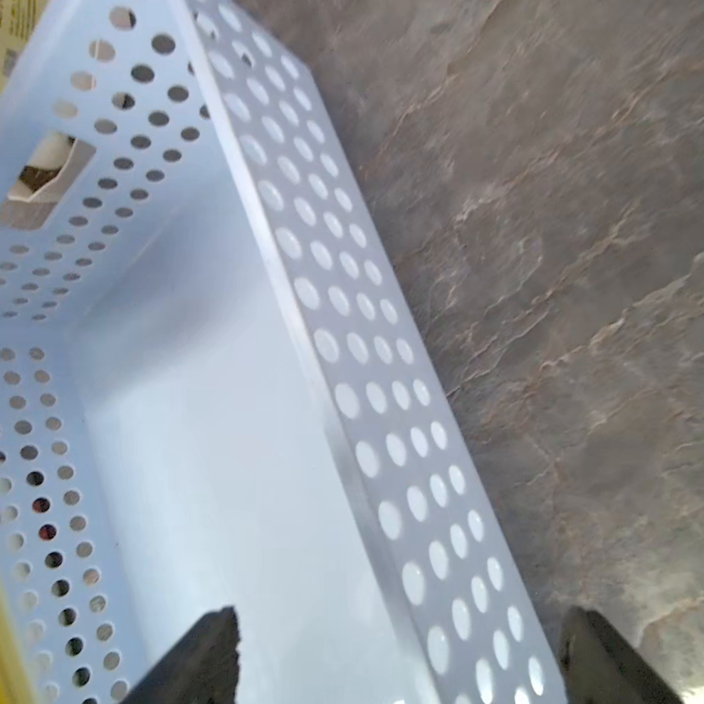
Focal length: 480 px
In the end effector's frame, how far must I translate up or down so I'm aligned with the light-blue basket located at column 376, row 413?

up 2 cm

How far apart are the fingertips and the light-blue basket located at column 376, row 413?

5 cm

